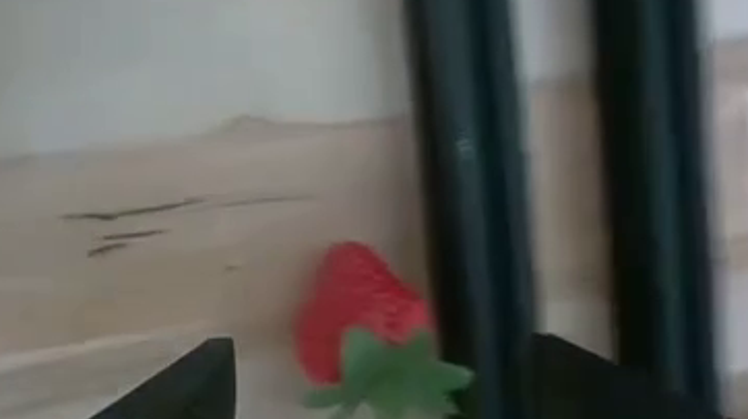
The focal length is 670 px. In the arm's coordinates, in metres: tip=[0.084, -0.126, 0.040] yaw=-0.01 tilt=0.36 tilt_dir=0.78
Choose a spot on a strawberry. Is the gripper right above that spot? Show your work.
Strawberry: at (364, 333)
Going straight down, the gripper lands at: (312, 305)
Gap right in the image ≈ 0.009 m
Gap up in the image ≈ -0.004 m
Image right, in the arm's axes = (cos(yaw), sin(yaw)) = (cos(-0.01), sin(-0.01)) = (1.000, -0.010)
Image up, in the arm's axes = (-sin(yaw), cos(yaw)) = (0.010, 1.000)
Move = gap right × image right + gap up × image up = 0.009 × (1.000, -0.010) + (-0.004) × (0.010, 1.000) = (0.009, -0.004) m
Target = tip + move = (0.084, -0.126) + (0.009, -0.004) = (0.093, -0.130) m
Distance to move = √(0.009² + (-0.004)²) = 0.010 m
Lined up (within 0.02 m)? 0.010 < 0.02, so yes
